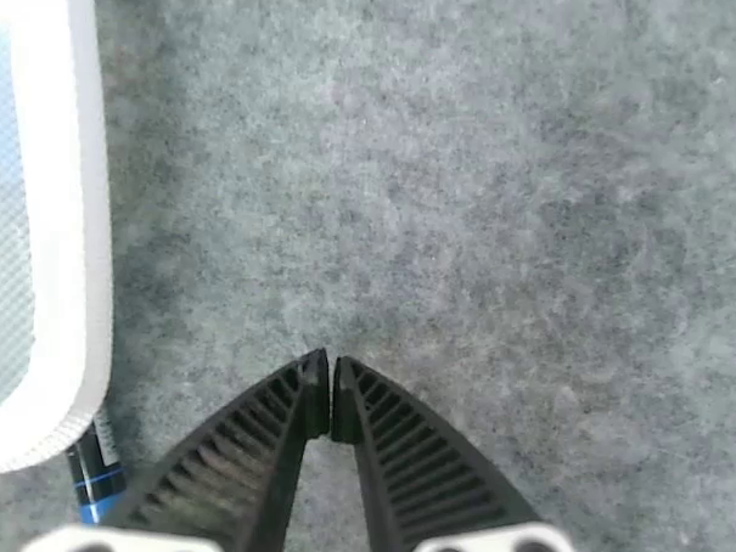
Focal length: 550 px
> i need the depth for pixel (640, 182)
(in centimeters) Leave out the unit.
14.7
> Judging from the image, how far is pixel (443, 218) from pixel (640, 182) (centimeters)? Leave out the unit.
5.4
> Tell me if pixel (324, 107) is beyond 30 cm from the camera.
no
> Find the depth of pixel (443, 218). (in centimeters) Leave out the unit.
14.3
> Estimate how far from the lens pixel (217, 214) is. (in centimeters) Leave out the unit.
14.2
